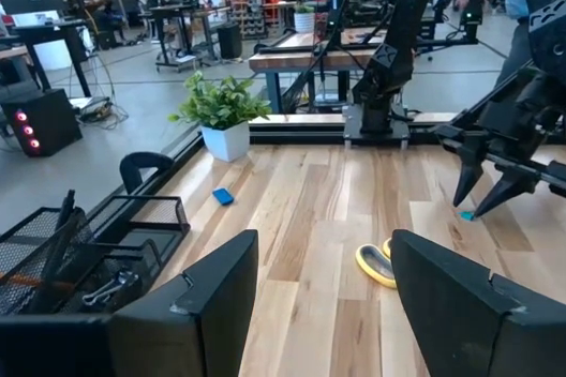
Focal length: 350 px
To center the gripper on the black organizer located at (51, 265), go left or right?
left
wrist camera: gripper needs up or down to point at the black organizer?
down
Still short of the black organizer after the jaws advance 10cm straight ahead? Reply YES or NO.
YES
